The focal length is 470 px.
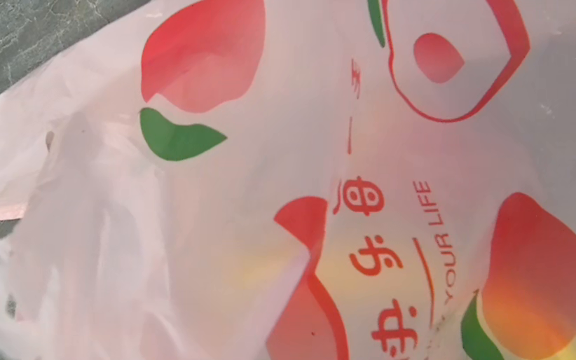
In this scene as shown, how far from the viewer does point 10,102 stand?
0.303m

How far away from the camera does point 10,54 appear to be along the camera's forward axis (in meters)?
0.332

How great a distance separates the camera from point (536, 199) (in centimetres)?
22.3

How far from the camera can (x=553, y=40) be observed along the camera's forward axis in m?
0.229

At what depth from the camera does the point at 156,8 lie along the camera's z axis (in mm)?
283

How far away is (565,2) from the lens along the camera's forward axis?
0.752 ft

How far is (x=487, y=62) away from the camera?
0.769 ft

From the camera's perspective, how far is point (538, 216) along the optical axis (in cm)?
22.2
